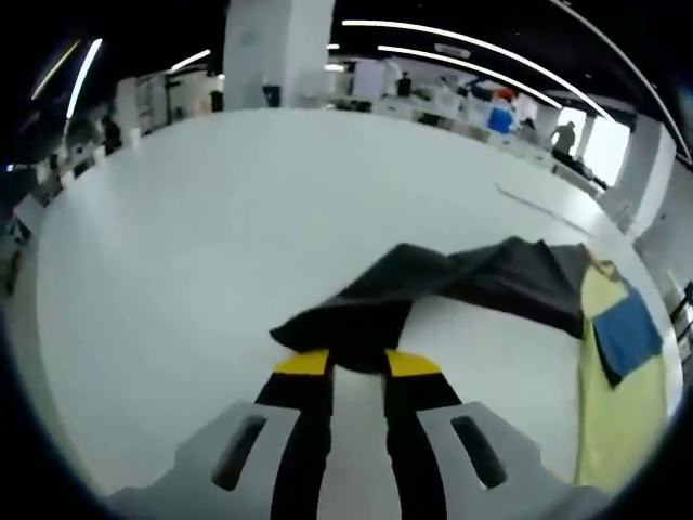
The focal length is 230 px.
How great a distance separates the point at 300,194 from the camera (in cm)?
26.0

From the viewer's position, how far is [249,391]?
10.0 cm

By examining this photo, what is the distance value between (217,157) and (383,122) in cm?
58.3

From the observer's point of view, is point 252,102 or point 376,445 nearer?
point 376,445

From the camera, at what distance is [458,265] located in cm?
18.1

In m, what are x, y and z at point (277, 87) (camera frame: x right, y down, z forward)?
(-0.796, -1.736, 1.806)

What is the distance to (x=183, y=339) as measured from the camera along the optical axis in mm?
113

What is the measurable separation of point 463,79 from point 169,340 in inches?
280.26

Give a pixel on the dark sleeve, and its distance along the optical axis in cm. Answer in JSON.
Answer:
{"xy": [433, 287], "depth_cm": 16.1}

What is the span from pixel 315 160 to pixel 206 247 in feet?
0.787

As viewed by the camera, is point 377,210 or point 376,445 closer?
point 376,445

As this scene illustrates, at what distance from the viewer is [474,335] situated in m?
0.138

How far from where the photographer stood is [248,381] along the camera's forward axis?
104mm

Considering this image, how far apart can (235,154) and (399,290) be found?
41.2 centimetres

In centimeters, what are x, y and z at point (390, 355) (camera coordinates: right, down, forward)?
(1.7, 4.7, 10.2)

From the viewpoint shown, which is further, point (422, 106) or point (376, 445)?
point (422, 106)

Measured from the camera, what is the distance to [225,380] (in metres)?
0.102

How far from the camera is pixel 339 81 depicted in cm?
185.1
